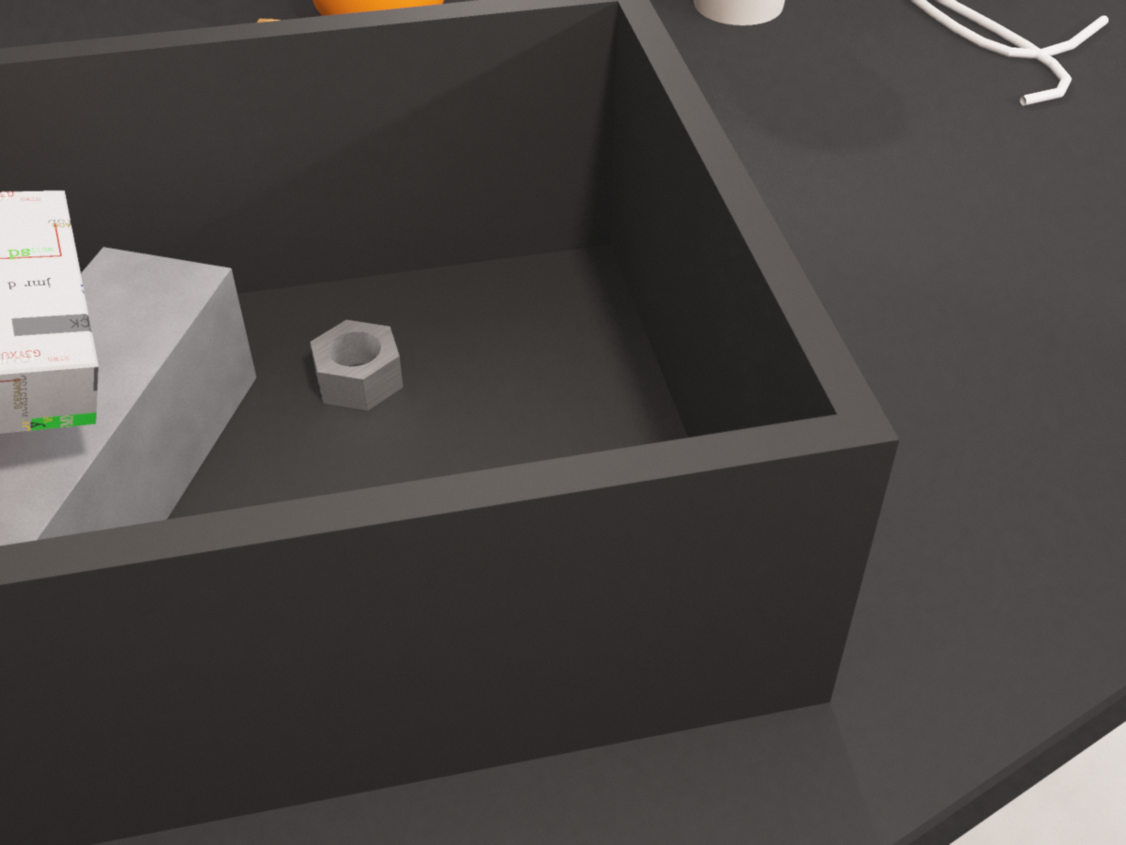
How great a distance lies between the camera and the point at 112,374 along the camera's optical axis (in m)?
0.432

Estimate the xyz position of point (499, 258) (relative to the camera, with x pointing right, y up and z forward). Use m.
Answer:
(-0.028, 0.073, 0.569)

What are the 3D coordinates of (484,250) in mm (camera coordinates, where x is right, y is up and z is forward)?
(-35, 76, 564)

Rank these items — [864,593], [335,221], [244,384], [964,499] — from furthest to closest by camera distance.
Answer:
1. [335,221]
2. [244,384]
3. [964,499]
4. [864,593]

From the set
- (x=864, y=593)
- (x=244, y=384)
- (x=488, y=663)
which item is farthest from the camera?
(x=244, y=384)

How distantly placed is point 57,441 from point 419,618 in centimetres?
15.3

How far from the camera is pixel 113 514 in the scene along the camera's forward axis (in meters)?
0.421

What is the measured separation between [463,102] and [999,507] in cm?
26.0

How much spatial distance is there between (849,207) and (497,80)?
191 mm

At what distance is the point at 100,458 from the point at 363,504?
0.463ft

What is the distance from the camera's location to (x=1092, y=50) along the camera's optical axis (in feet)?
2.328

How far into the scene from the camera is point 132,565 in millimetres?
296

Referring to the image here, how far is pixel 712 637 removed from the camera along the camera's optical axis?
1.207 feet

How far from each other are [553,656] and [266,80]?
0.260 meters

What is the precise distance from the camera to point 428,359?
0.521 m

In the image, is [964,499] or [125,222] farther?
[125,222]

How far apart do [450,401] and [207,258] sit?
12.6 cm

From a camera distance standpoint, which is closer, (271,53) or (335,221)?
(271,53)

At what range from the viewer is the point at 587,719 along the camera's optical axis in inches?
15.13

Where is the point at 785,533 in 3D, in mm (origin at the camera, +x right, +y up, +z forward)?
(60, -30, 341)

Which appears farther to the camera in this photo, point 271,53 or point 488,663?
point 271,53

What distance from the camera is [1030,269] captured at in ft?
1.864

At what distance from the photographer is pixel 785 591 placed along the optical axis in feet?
1.181
